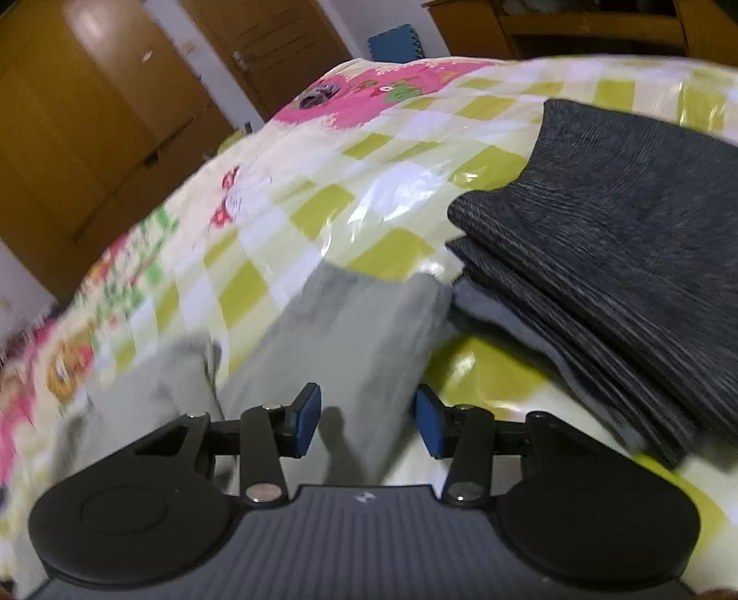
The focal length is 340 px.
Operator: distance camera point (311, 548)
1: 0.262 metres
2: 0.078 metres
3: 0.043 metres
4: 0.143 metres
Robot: 3
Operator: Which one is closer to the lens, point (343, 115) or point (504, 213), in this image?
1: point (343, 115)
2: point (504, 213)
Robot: 2
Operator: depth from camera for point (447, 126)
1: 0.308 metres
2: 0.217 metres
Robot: 1
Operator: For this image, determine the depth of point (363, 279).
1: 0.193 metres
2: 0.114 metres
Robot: 1
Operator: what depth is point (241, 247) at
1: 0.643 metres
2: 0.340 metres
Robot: 2
